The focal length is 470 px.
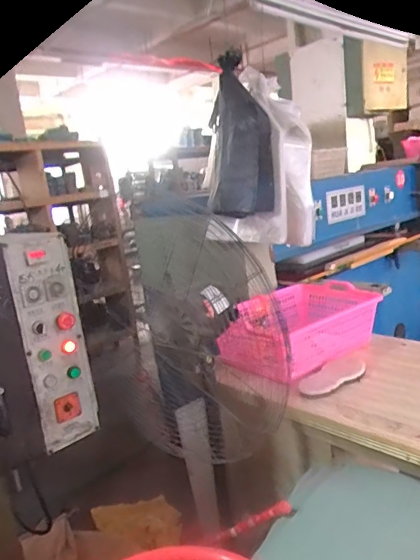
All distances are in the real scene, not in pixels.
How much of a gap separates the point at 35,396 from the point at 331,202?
1.753 meters

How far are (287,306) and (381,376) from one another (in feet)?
1.785

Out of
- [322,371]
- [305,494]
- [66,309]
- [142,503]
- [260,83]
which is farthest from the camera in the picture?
[142,503]

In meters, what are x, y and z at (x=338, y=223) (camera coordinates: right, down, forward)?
(0.666, -0.293, 2.444)

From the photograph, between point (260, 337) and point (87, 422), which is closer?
point (87, 422)

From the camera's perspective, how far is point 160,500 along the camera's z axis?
210.4 centimetres

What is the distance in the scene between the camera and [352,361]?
4.907ft

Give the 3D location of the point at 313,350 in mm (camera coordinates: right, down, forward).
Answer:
(326, 221, 1464)

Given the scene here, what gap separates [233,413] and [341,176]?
4.689ft

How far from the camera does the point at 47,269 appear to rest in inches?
41.19

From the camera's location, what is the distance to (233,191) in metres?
1.660

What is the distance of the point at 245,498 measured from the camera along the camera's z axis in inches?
66.71

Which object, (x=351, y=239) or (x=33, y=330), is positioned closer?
(x=33, y=330)

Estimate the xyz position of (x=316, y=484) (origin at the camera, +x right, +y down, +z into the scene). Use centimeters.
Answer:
(22.2, 42.8, 96.9)

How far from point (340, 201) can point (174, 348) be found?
1.622 metres

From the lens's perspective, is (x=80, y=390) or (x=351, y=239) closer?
(x=80, y=390)

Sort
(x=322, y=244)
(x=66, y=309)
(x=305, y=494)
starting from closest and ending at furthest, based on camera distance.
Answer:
(x=305, y=494), (x=66, y=309), (x=322, y=244)

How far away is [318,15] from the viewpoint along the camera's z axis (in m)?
1.975

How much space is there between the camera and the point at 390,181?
8.984ft

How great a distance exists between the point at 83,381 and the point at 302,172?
1.046 meters

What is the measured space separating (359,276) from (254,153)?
104.4cm

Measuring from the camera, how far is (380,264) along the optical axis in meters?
2.597

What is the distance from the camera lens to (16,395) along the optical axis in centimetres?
101.8
